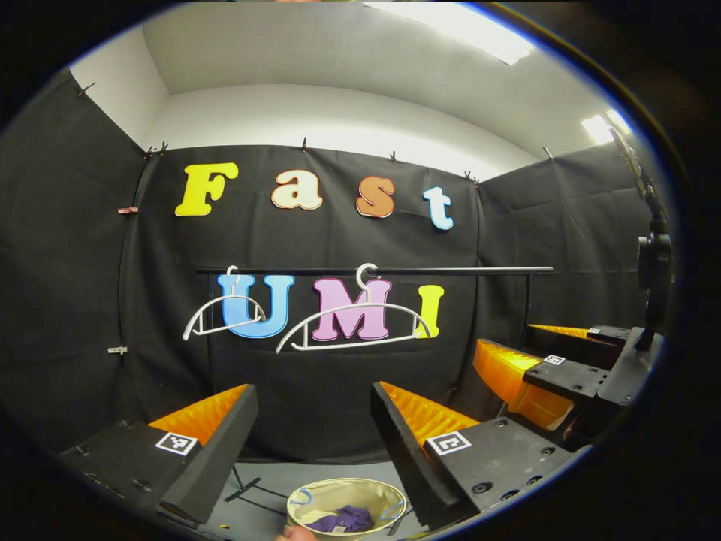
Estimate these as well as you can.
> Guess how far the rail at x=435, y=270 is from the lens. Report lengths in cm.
approximately 50.0 cm
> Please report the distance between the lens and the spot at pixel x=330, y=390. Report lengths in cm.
approximately 100.5 cm
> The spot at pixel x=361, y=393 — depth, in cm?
approximately 105.3 cm
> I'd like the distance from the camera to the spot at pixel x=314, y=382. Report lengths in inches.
approximately 38.7 in
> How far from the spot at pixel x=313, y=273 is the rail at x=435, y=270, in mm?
approximately 280 mm
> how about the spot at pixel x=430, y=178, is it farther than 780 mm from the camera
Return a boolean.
true
